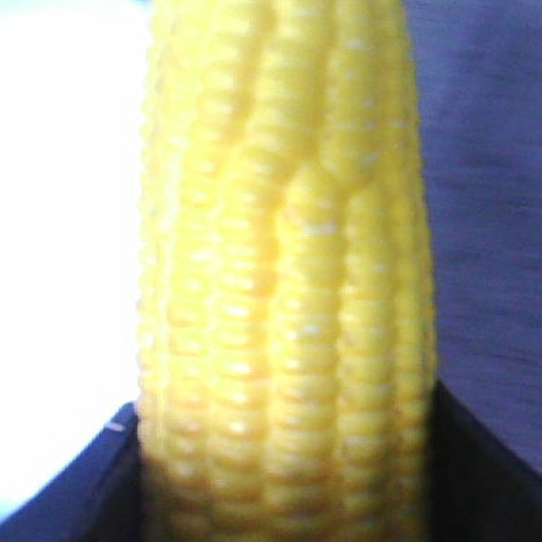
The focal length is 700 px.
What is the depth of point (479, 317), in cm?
21.8
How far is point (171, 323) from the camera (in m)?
0.090
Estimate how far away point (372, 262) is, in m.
0.090
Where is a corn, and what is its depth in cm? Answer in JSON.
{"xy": [287, 360], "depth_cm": 8.6}
